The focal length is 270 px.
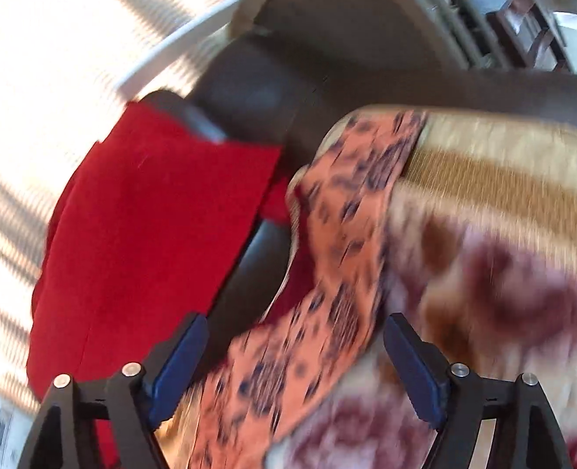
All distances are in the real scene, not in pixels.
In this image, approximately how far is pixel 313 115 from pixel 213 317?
1.321 feet

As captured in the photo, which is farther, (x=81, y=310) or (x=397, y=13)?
(x=81, y=310)

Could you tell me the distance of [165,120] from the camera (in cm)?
46.8

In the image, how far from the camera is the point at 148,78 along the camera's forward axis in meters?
0.52

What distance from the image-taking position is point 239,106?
50.2 cm

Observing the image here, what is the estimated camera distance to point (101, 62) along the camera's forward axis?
1.774 feet

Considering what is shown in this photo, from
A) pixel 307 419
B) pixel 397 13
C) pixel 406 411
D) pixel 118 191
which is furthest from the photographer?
pixel 118 191

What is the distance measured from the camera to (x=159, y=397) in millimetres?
60

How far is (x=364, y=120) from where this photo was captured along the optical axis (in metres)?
0.30

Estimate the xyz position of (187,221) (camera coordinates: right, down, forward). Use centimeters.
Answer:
(-17.7, -2.3, 44.7)

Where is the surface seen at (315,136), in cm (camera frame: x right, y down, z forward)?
(4.5, -16.5, 42.7)

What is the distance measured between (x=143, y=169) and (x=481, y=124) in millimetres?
542

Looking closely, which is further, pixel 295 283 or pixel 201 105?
pixel 201 105

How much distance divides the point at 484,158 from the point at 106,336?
739 mm

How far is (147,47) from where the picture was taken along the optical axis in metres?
0.58

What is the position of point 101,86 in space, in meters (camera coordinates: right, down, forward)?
(-0.573, -0.448, 0.572)

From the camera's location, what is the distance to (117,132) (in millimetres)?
484

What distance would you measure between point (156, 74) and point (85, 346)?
28.75 inches

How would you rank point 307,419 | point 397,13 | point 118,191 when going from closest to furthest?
point 307,419, point 397,13, point 118,191

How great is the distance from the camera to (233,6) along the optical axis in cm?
51.7

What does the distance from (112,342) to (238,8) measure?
0.91 metres

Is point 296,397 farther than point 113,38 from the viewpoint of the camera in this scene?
No

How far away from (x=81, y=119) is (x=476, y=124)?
0.94 meters
